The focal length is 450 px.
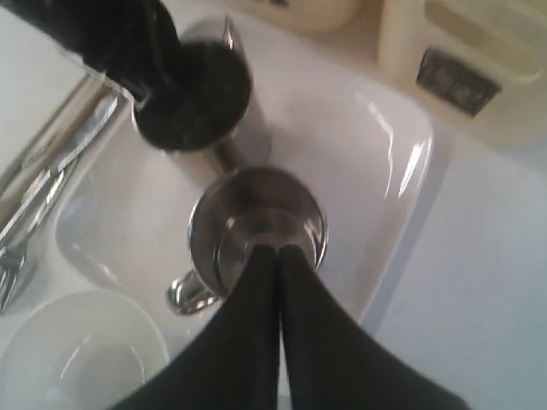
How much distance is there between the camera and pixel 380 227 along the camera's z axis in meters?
0.34

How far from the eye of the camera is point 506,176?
34.5 centimetres

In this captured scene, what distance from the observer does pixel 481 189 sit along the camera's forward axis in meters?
0.34

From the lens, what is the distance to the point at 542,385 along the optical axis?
11.58 inches

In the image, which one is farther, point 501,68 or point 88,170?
point 88,170

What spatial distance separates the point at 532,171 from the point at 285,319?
1.058 feet

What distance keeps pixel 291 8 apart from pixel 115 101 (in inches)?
6.69

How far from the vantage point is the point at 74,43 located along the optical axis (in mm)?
188

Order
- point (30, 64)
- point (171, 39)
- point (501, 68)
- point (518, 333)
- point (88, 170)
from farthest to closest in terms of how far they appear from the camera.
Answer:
point (30, 64)
point (88, 170)
point (518, 333)
point (501, 68)
point (171, 39)

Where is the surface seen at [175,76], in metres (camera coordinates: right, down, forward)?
(-0.052, -0.069, 0.238)

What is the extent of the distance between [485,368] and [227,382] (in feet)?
0.93

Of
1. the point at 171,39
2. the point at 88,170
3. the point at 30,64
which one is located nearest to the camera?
the point at 171,39

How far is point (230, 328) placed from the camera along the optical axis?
0.277ft

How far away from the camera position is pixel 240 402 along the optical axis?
0.06 metres

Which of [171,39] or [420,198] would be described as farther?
[420,198]

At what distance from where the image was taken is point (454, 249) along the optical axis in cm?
32.8

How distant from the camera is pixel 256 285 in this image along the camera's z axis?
0.333 ft

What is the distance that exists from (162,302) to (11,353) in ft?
0.32

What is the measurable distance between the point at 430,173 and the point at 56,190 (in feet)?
0.97

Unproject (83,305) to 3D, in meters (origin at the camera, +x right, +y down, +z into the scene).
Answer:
(-0.113, 0.060, 0.270)

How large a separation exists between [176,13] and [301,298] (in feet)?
1.31

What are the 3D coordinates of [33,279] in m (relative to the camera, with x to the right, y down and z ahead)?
(-0.180, 0.056, 0.340)
